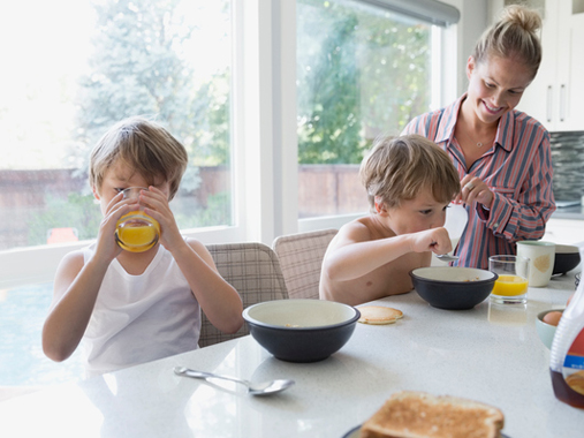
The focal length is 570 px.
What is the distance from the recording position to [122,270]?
1.27 metres

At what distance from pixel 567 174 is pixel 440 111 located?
7.95 feet

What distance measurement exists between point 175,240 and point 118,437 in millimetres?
555

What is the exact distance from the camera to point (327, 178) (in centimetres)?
315

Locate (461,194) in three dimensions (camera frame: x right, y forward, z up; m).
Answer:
(0.46, 1.54, 0.07)

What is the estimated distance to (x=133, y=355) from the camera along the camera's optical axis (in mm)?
1200

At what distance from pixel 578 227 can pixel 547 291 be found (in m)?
2.21

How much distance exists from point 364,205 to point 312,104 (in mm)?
758

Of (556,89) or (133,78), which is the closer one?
(133,78)

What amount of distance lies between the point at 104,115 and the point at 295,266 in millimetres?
988

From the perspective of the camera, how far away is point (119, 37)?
2.19 m

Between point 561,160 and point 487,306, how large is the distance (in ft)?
10.6

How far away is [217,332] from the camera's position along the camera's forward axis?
140 centimetres

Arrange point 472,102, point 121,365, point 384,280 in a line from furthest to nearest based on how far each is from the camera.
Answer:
point 472,102, point 384,280, point 121,365

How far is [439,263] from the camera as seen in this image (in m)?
1.59

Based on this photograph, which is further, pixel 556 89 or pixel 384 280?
pixel 556 89

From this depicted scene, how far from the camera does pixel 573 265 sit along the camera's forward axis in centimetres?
157

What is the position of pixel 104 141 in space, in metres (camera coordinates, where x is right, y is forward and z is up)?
(-0.43, 1.31, 0.18)

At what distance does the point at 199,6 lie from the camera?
2.48 metres

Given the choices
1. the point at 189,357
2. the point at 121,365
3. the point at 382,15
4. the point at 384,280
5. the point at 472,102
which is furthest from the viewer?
the point at 382,15

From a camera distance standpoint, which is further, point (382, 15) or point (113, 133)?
point (382, 15)

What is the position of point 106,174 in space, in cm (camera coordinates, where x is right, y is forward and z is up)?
(-41, 125, 10)

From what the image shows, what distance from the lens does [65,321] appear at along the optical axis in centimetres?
109
